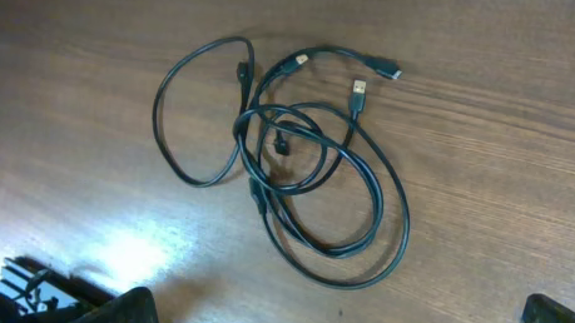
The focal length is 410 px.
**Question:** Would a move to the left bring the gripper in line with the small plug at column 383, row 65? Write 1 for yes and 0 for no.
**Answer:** 0

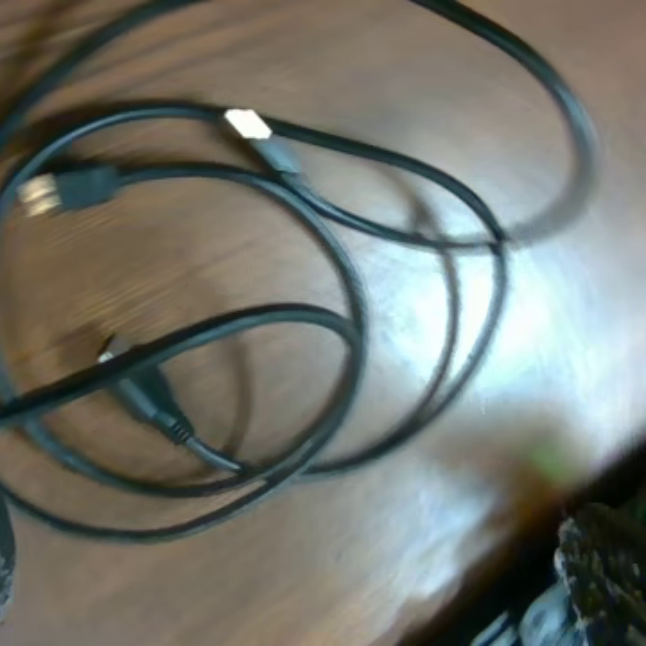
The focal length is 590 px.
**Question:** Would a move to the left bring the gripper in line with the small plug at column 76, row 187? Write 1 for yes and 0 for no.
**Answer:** 1

